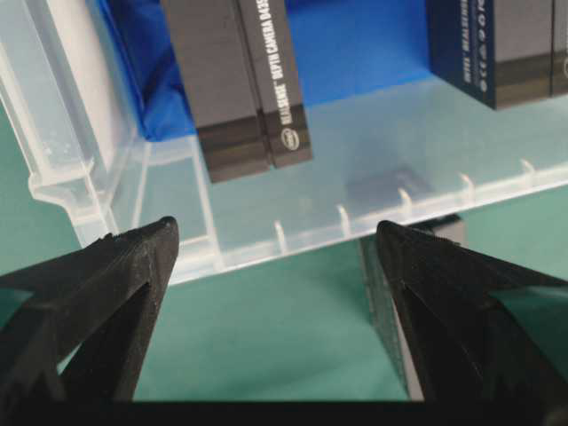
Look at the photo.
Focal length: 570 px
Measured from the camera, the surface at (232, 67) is 0.266 m away.
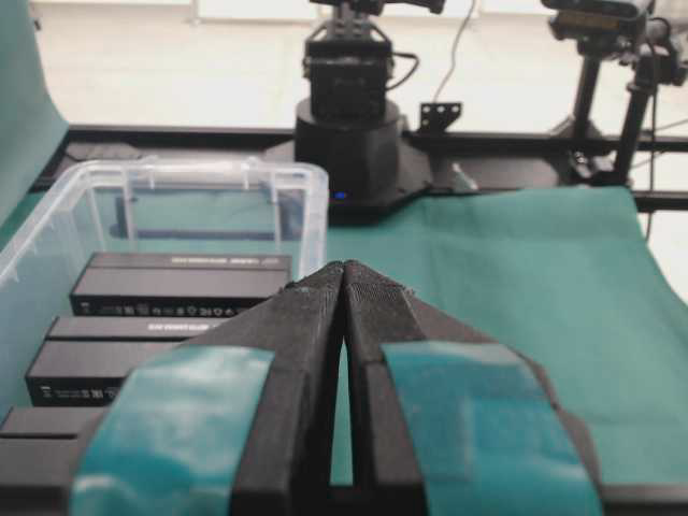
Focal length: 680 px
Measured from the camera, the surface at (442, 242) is 0.652 m away.
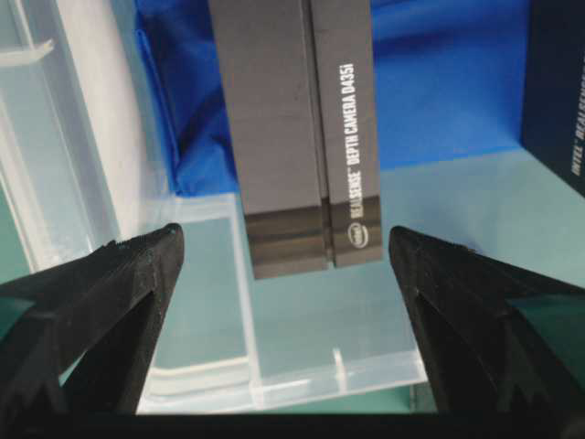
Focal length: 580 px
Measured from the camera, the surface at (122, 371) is 0.129 m away.
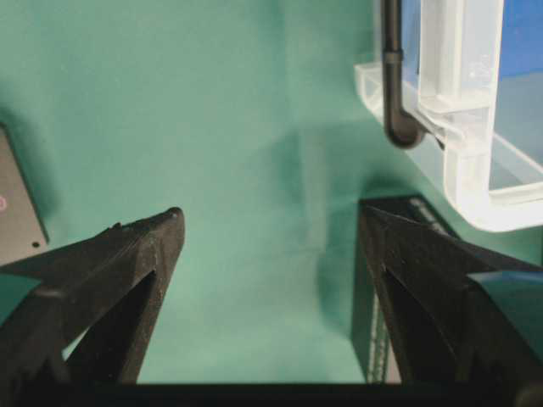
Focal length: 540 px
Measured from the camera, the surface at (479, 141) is 0.215 m away.
